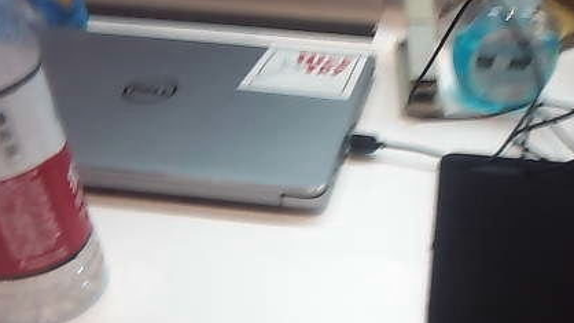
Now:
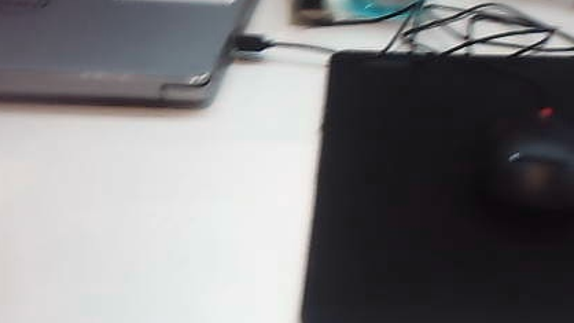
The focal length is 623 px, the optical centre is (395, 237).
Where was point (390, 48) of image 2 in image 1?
[502, 152]
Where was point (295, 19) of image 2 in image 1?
[406, 111]
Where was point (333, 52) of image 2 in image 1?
[443, 154]
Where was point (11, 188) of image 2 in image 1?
[137, 299]
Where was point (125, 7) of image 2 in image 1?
[247, 99]
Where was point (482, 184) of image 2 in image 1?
out of view
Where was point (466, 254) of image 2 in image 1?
out of view
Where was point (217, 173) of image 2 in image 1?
[330, 295]
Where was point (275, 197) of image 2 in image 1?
out of view
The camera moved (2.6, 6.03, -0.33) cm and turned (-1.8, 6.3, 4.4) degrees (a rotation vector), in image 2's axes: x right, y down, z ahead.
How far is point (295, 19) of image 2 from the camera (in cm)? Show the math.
Match in image 1: (406, 111)
Lens distortion: small
With the camera's turn undone = (406, 111) rotated by (1.8, -6.3, -4.4) degrees = (327, 92)
Disparity in y = 92 - 19 = 73 px
Pixels from centre = 92 - 237 = -145 px
Depth = (focal length * move down - pixels from centre * move ahead) / disparity = (623 * 6.03 - (-145) * (-0.33)) / 73 = (3756.69 - 47.85) / 73 = 3708.84 / 73 = 50.8 cm
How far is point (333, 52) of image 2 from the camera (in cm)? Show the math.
Match in image 1: (443, 154)
Lens distortion: small
With the camera's turn undone = (443, 154) rotated by (1.8, -6.3, -4.4) degrees = (367, 133)
Disparity in y = 133 - 52 = 81 px
Pixels from centre = 133 - 237 = -104 px
Depth = (focal length * move down - pixels from centre * move ahead) / disparity = (623 * 6.03 - (-104) * (-0.33)) / 81 = (3756.69 - 34.32) / 81 = 3722.37 / 81 = 46.0 cm
